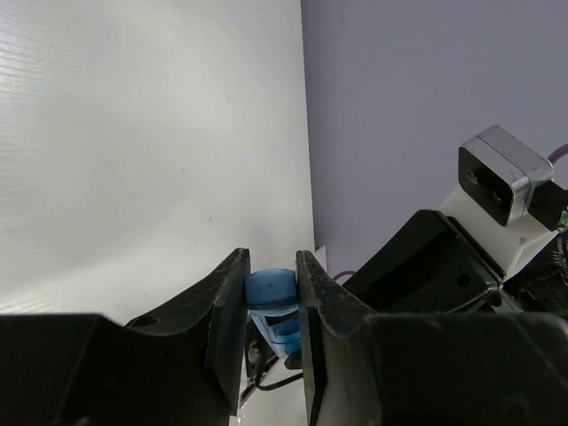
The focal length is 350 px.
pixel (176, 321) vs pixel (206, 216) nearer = pixel (176, 321)
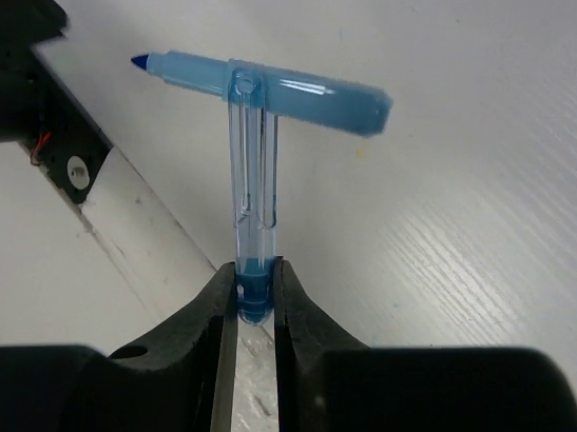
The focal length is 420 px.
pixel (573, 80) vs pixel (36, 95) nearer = pixel (573, 80)
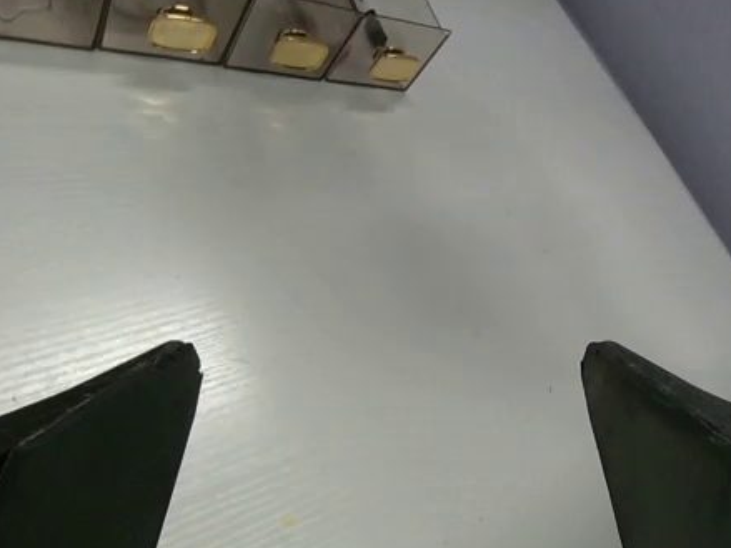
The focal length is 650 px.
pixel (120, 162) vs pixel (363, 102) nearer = pixel (120, 162)
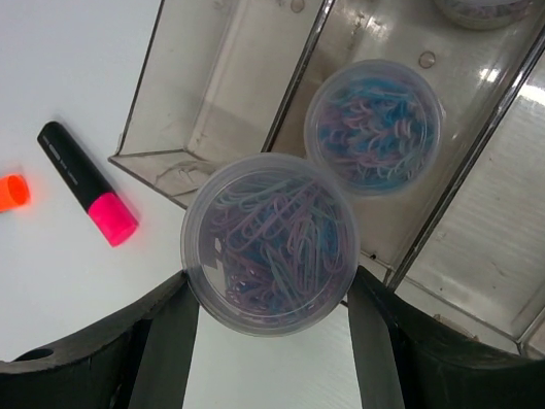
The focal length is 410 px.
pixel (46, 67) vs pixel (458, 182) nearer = pixel (458, 182)
